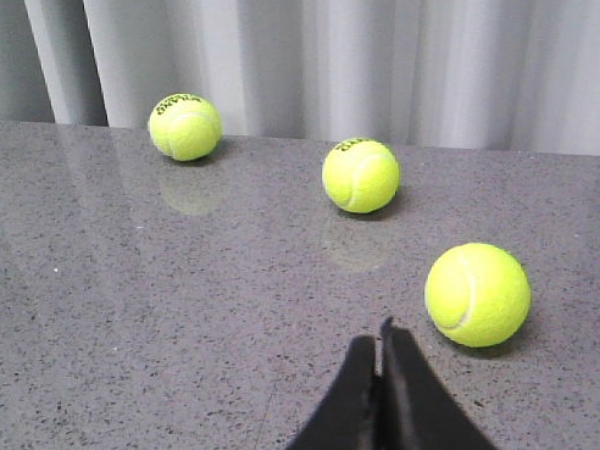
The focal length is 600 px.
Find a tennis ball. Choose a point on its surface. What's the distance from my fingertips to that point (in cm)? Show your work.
Where the fingertips would meet: at (387, 377), depth: about 11.7 cm
Tennis ball: at (477, 288), depth: about 36.6 cm
Ahead = object depth - fingertip depth = 36.6 - 11.7 = 24.9 cm
Right of the fingertips: about 6.1 cm
Down from the fingertips: about 1.4 cm
Total distance = sqrt(ahead^2 + right^2 + down^2) = sqrt(24.9^2 + 6.1^2 + 1.4^2) = 25.7 cm
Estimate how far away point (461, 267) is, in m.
0.376
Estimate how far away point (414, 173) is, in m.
0.614
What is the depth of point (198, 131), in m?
0.587
